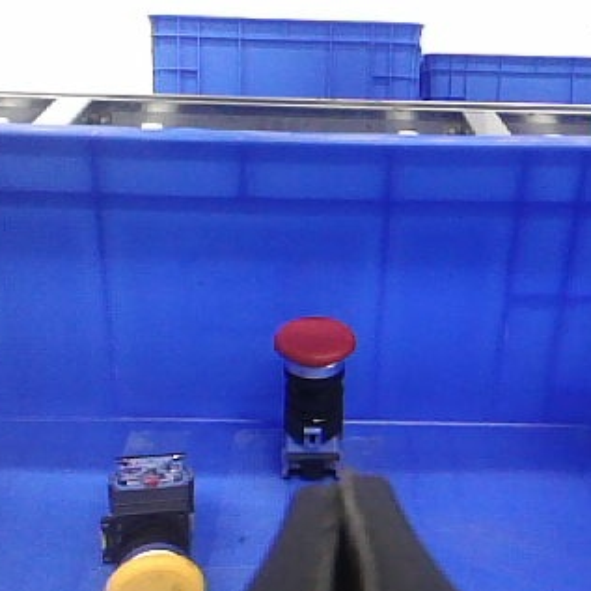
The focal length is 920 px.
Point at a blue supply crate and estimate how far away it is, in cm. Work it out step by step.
Location: (204, 54)
Edges: (154, 54), (419, 62)
Size in the image = √((419 − 154)² + (62 − 54)²) = 265 px
Real size ≈ 43.6 cm
Depth = focal length × real size ÷ size in the image = 920 × 43.6 ÷ 265 = 151.4 cm
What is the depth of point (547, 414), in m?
0.500
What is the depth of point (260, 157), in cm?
43.1
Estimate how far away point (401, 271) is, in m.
0.460
